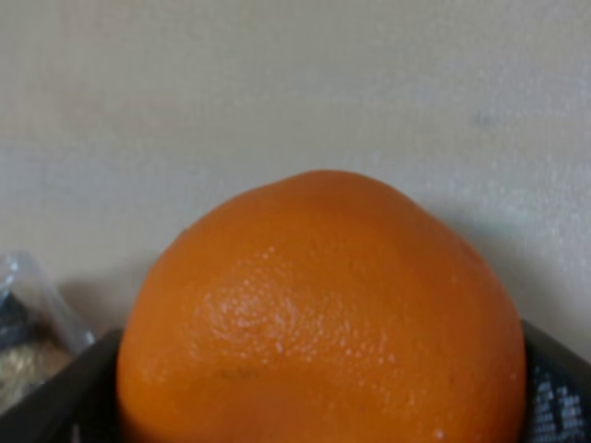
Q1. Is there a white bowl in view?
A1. No, there isn't.

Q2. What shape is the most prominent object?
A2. It is rounded, like a slightly flattened ball.

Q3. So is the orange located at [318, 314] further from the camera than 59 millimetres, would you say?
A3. yes

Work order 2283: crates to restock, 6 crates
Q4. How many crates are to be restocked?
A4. The work order lists 6 crates.

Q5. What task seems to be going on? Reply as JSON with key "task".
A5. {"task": "grasping an orange fruit"}

